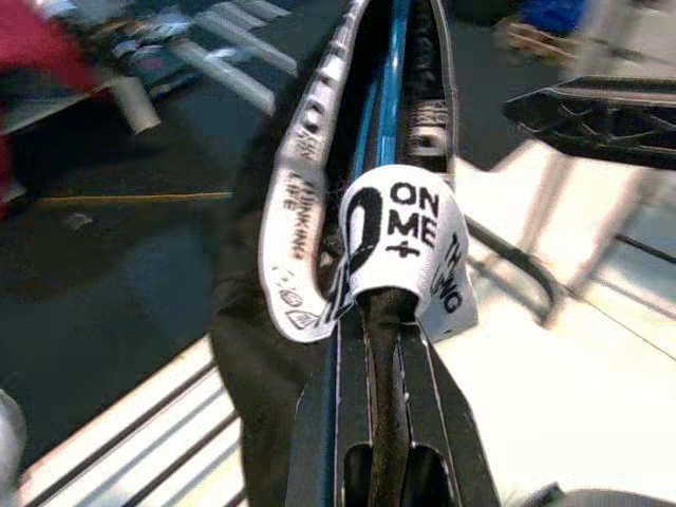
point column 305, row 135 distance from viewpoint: 188 mm
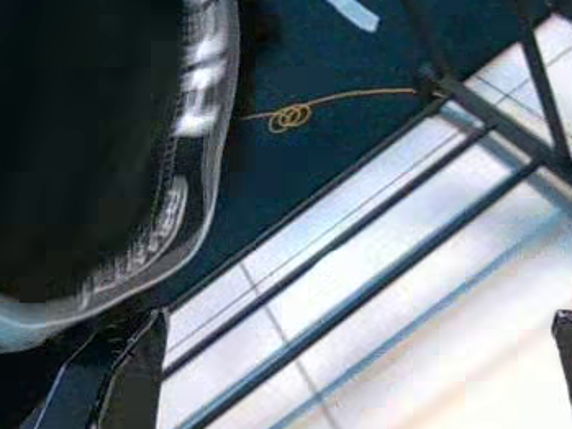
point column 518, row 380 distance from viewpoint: 794 mm
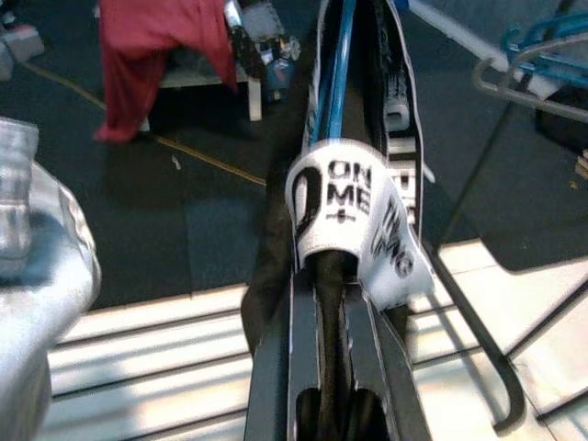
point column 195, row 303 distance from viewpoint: 902 mm
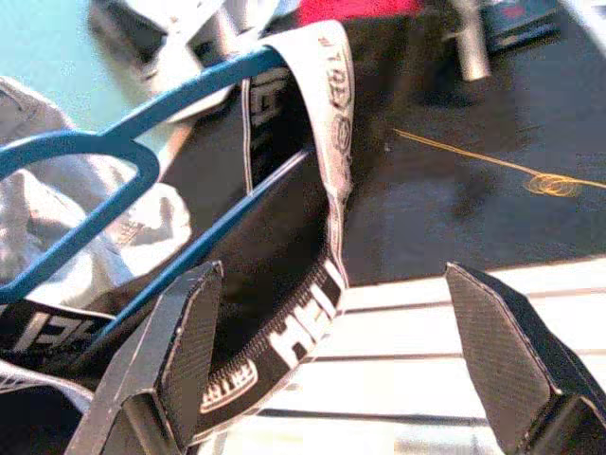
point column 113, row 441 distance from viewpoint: 61 mm
